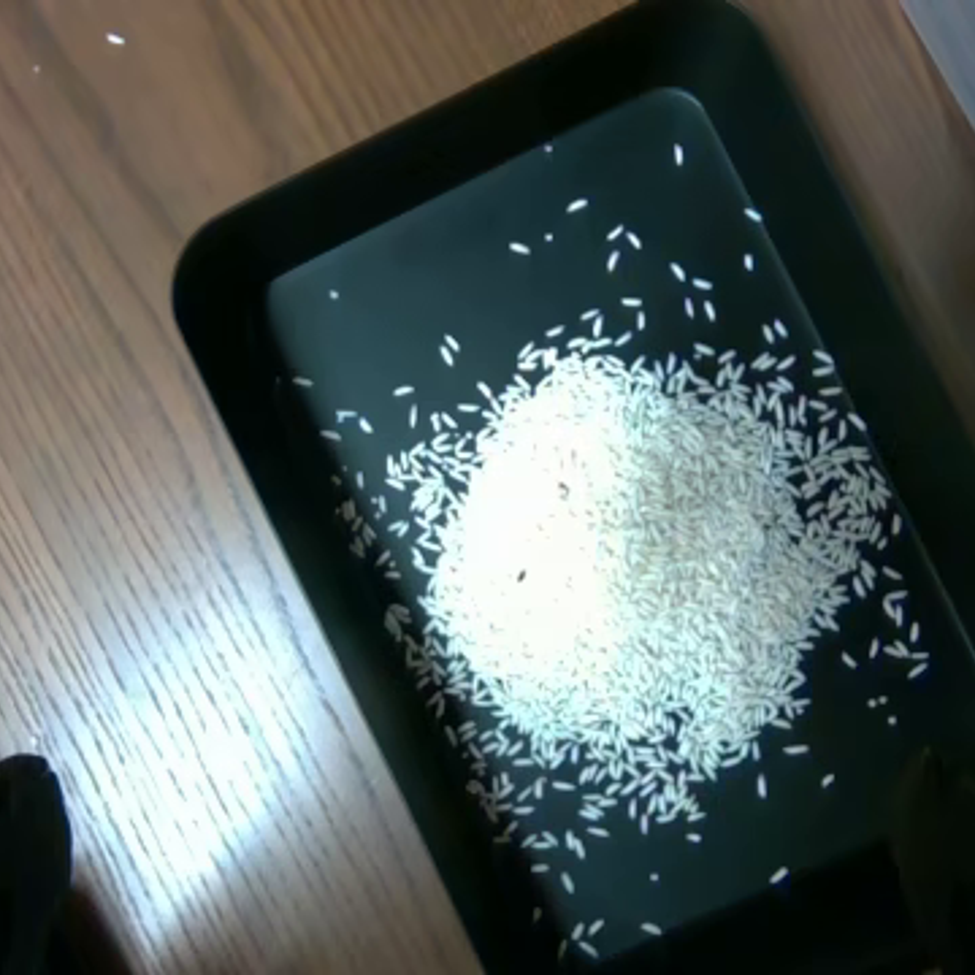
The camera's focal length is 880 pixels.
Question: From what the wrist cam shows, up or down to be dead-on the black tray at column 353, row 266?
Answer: Up

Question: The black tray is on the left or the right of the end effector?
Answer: Left

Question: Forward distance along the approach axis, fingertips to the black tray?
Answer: About 22.0cm

